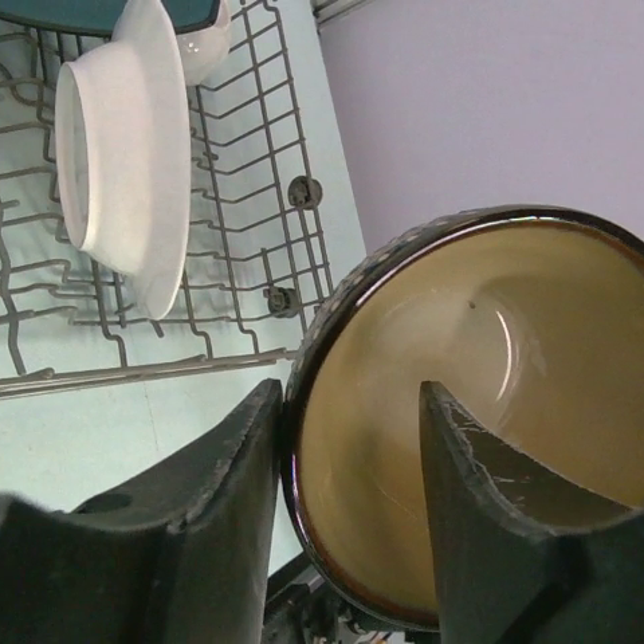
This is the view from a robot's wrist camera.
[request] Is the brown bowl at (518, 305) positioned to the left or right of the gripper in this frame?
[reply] Right.
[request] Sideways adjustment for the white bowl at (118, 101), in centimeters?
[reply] Left 11.6 cm.
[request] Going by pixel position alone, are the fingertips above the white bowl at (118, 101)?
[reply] No.
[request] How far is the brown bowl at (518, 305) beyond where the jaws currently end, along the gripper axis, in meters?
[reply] About 0.019 m.
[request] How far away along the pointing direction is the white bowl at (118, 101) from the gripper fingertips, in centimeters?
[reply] About 18.0 cm.
